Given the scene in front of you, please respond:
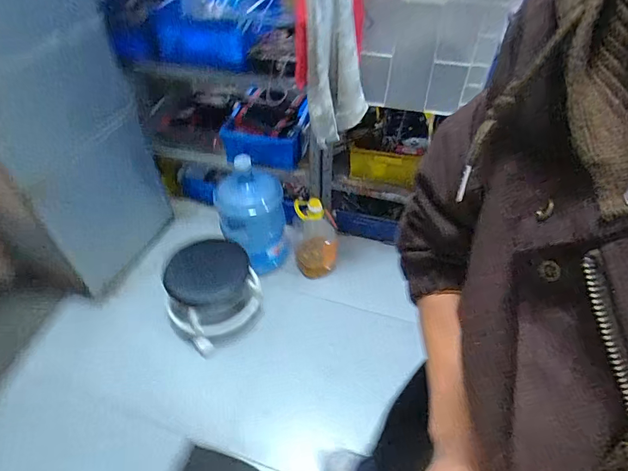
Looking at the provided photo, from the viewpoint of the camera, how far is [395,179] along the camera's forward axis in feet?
4.68

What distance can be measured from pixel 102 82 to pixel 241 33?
518 millimetres

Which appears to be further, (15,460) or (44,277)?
(44,277)

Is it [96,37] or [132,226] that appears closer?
[96,37]

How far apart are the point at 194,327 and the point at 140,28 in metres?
0.94

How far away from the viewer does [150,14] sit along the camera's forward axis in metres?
1.13

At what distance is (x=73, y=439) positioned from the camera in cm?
110.0

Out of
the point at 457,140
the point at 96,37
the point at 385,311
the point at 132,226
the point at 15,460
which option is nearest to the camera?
the point at 457,140

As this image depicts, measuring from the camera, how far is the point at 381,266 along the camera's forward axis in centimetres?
154.7

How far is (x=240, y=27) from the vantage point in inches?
45.43

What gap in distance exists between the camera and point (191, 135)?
162.5cm

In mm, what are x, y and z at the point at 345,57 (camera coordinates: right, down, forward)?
(82, -460, 1018)

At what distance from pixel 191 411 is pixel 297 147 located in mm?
968

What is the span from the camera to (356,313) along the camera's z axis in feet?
4.72

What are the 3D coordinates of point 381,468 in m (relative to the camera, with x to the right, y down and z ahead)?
(0.182, 0.631, 1.069)

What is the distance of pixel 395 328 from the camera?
54.30 inches

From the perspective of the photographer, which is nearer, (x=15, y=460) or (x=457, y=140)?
(x=457, y=140)

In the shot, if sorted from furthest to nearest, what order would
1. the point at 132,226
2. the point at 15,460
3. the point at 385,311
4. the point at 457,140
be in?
the point at 132,226 → the point at 385,311 → the point at 15,460 → the point at 457,140

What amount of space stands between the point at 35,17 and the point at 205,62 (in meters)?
0.47

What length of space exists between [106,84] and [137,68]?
0.403 ft

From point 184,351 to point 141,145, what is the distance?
0.82 meters

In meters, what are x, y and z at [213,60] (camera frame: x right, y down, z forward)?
(-0.332, -0.581, 1.306)

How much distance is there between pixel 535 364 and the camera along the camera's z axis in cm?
19.9
